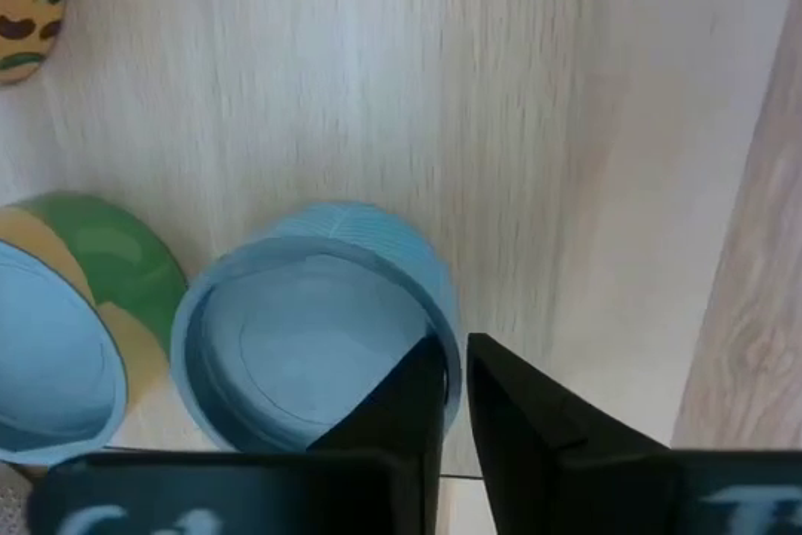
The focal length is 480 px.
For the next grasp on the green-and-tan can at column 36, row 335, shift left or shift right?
left
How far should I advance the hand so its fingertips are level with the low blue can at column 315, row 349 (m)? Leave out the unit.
0.008
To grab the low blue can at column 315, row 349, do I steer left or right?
left
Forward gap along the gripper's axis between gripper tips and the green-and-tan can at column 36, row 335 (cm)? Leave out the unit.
0.8
